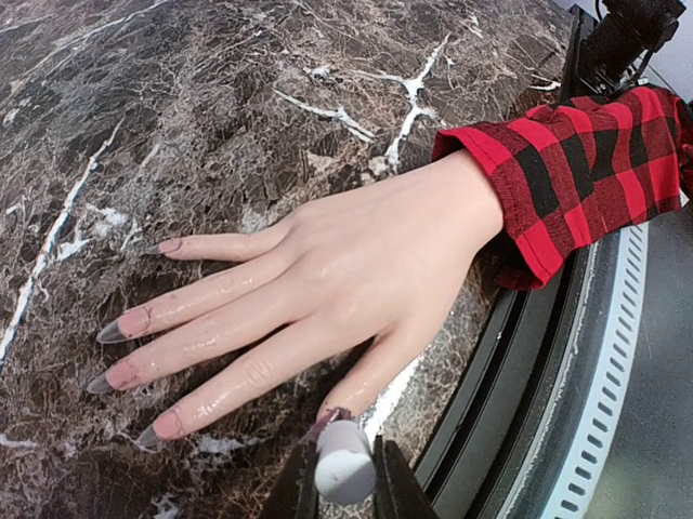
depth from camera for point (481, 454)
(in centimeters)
About 16.2 centimeters from the camera.
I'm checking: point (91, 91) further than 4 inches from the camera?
Yes.
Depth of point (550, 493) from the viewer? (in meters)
0.158 meters or so.
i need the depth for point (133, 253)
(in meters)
Approximately 0.165 meters.
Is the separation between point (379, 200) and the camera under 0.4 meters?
Yes.
